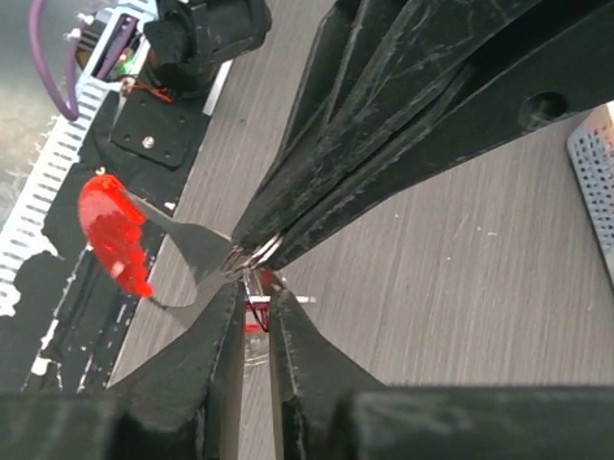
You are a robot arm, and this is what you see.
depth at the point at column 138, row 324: 19 in
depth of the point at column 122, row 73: 21 in
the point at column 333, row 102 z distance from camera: 6 in
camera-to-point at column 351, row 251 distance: 23 in
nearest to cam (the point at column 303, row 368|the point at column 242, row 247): the point at column 303, row 368
